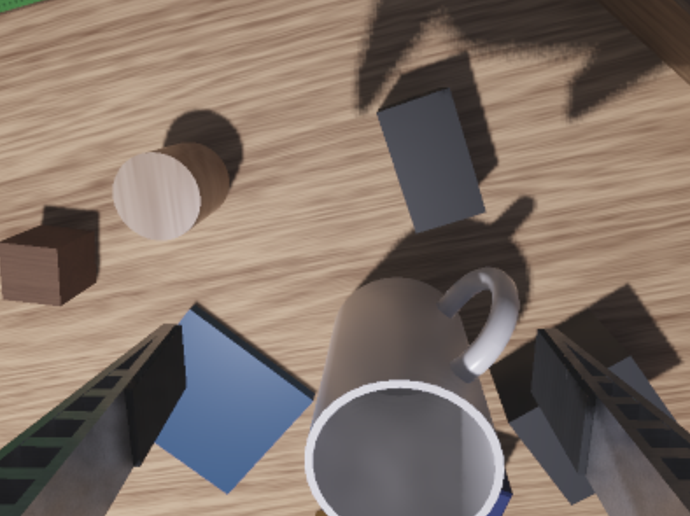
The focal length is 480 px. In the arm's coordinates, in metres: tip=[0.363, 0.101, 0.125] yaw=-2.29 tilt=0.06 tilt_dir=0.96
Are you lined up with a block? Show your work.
Block: at (431, 160)
Going straight down, the gripper lands at: (374, 213)
Offset right in the image: about 0.025 m
Offset up in the image: about 0.034 m
Image right, in the arm's axes = (cos(yaw), sin(yaw)) = (cos(-2.29), sin(-2.29)) = (-0.659, -0.752)
Image up, in the arm's axes = (-sin(yaw), cos(yaw)) = (0.752, -0.659)
Move = offset right * image right + offset up * image up = 0.025 * (-0.659, -0.752) + 0.034 * (0.752, -0.659) = (0.009, -0.041) m
Target = tip + move = (0.363, 0.101) + (0.009, -0.041) = (0.372, 0.060) m
Length of the move = sqrt(0.009^2 + (-0.041)^2) = 0.042 m
Lined up (within 0.02 m)? 0.042 >= 0.02, so no
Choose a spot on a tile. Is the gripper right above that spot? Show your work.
Tile: at (228, 403)
Going straight down, the gripper lands at: (374, 213)
Offset right in the image: about -0.082 m
Offset up in the image: about -0.112 m
Image right, in the arm's axes = (cos(yaw), sin(yaw)) = (cos(-2.29), sin(-2.29)) = (-0.659, -0.752)
Image up, in the arm's axes = (-sin(yaw), cos(yaw)) = (0.752, -0.659)
Move = offset right * image right + offset up * image up = -0.082 * (-0.659, -0.752) + (-0.112) * (0.752, -0.659) = (-0.030, 0.135) m
Target = tip + move = (0.363, 0.101) + (-0.030, 0.135) = (0.333, 0.236) m
Length of the move = sqrt((-0.030)^2 + 0.135^2) = 0.138 m
Lined up (within 0.02 m)? 0.138 >= 0.02, so no
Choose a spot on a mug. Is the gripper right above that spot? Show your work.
Mug: at (410, 438)
Going straight down, the gripper lands at: (374, 213)
Offset right in the image: about 0.019 m
Offset up in the image: about -0.103 m
Image right, in the arm's axes = (cos(yaw), sin(yaw)) = (cos(-2.29), sin(-2.29)) = (-0.659, -0.752)
Image up, in the arm's axes = (-sin(yaw), cos(yaw)) = (0.752, -0.659)
Move = offset right * image right + offset up * image up = 0.019 * (-0.659, -0.752) + (-0.103) * (0.752, -0.659) = (-0.090, 0.054) m
Target = tip + move = (0.363, 0.101) + (-0.090, 0.054) = (0.273, 0.155) m
Length of the move = sqrt((-0.090)^2 + 0.054^2) = 0.105 m
Lined up (within 0.02 m)? 0.105 >= 0.02, so no
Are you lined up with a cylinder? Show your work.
Cylinder: at (170, 189)
Going straight down, the gripper lands at: (374, 213)
Offset right in the image: about -0.089 m
Offset up in the image: about 0.020 m
Image right, in the arm's axes = (cos(yaw), sin(yaw)) = (cos(-2.29), sin(-2.29)) = (-0.659, -0.752)
Image up, in the arm's axes = (-sin(yaw), cos(yaw)) = (0.752, -0.659)
Move = offset right * image right + offset up * image up = -0.089 * (-0.659, -0.752) + 0.020 * (0.752, -0.659) = (0.074, 0.054) m
Target = tip + move = (0.363, 0.101) + (0.074, 0.054) = (0.437, 0.155) m
Length of the move = sqrt(0.074^2 + 0.054^2) = 0.092 m
Lined up (within 0.02 m)? 0.092 >= 0.02, so no
